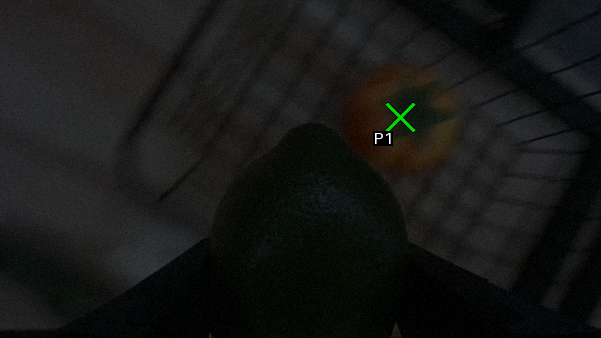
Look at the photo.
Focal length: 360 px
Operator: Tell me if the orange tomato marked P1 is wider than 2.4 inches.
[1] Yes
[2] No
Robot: 1
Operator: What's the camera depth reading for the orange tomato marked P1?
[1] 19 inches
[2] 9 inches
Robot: 2
